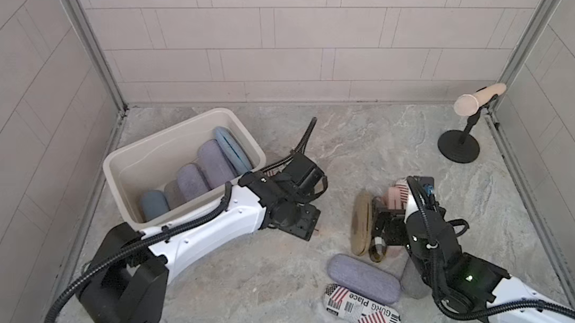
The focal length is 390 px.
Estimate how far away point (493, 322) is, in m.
0.556
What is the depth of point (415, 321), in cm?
81.9
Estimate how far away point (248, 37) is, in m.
1.086
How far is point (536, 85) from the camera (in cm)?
105.2
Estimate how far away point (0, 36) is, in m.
0.749
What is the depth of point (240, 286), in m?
0.866
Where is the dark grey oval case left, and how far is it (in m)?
(174, 194), 0.973 m
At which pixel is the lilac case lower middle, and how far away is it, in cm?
(191, 181), 95.2 cm
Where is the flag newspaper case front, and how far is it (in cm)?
(347, 305), 80.9 cm
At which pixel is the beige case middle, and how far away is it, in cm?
(362, 238), 87.9 cm
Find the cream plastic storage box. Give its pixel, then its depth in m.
(147, 164), 0.915 m
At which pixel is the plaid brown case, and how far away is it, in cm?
(377, 247), 86.4 cm
